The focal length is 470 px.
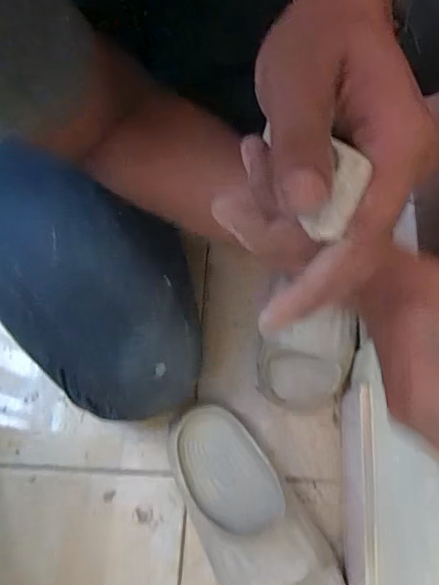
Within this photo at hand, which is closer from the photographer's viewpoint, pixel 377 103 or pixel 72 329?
pixel 377 103

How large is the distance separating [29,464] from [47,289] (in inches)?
10.72

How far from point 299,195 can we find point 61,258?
0.338 meters

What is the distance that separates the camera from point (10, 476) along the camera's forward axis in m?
0.597

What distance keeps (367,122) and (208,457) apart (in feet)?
1.533

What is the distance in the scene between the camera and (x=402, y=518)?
1.468ft

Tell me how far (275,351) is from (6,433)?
1.188ft

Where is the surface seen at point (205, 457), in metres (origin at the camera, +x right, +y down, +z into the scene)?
(-0.016, 0.195, 0.555)

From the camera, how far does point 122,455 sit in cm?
60.3

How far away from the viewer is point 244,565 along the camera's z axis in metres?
0.502

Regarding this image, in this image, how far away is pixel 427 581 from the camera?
0.415 metres

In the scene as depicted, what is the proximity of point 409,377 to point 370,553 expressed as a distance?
327mm

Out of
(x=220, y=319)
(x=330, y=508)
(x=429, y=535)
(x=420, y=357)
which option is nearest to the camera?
(x=420, y=357)

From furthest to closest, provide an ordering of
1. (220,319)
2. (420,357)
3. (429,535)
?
(220,319) → (429,535) → (420,357)

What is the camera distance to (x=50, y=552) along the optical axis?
0.563 meters

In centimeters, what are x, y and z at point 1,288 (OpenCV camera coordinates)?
(-24.1, -0.4, 53.6)

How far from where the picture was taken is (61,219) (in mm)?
418

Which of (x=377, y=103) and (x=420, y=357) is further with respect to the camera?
(x=420, y=357)

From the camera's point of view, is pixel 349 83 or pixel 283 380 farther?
pixel 283 380

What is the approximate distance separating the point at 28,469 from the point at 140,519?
0.154m

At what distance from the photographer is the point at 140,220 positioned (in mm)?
466

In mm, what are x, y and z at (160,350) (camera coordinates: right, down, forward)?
(-60, 60, 487)

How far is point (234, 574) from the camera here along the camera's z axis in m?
0.510
